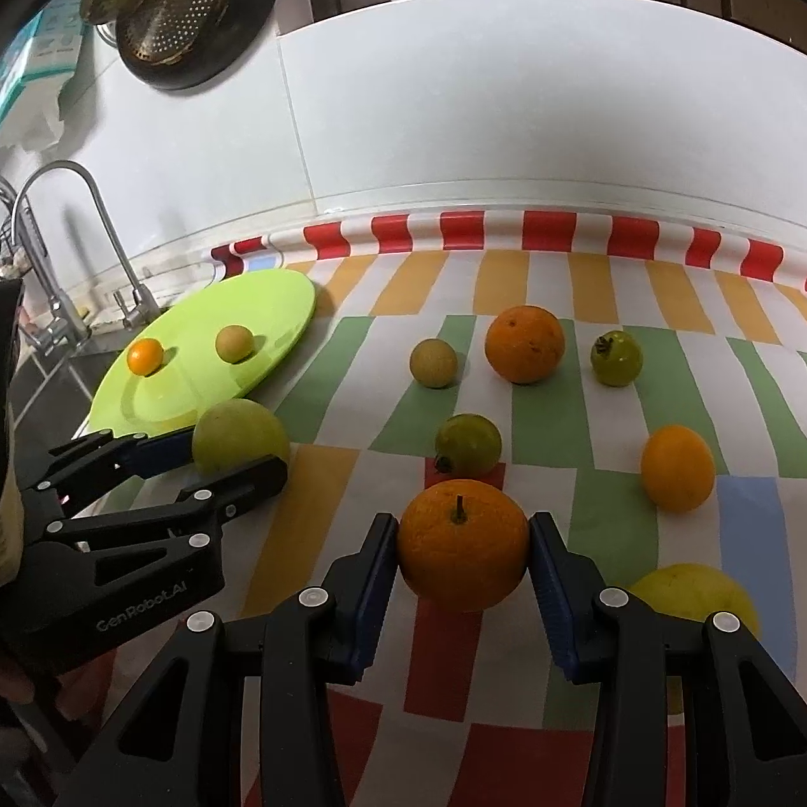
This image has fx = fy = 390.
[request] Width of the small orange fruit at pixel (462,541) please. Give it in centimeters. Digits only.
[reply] 3.7
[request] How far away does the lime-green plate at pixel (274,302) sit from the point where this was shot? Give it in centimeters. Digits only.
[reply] 28.6
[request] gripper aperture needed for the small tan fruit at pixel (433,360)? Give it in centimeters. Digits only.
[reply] 2.6
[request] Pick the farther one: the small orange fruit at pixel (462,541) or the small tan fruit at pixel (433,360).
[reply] small tan fruit
